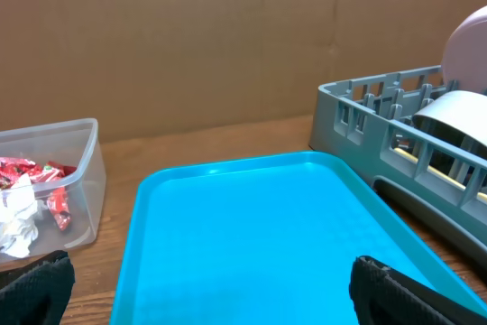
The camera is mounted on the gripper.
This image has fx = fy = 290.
The off-center distance of the red wrapper @ x=2, y=170 from the gripper centerline is 30.1 centimetres left.
The distance from the camera to the red wrapper @ x=2, y=170 is 41.4 centimetres.
